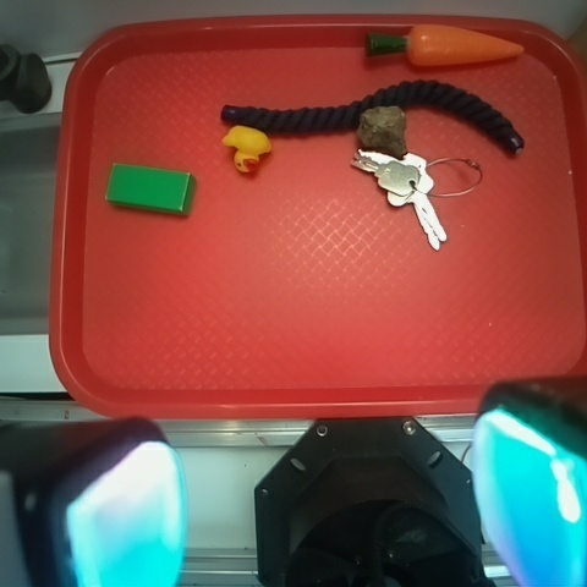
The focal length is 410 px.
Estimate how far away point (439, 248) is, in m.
0.298
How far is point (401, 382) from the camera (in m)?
0.289
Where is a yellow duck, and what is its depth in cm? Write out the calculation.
Position in the image: (246, 147)
Endpoints: (229, 129), (259, 160)
Apparent size = sqrt((259 - 229)^2 + (160 - 129)^2) = 43 px
Physical size: about 2.9 cm
Distance from the camera = focal length * physical size / apparent size = 410 * 2.9 / 43 = 27.7 cm
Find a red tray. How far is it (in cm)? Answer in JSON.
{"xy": [328, 354], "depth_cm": 28.9}
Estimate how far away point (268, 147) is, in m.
0.287
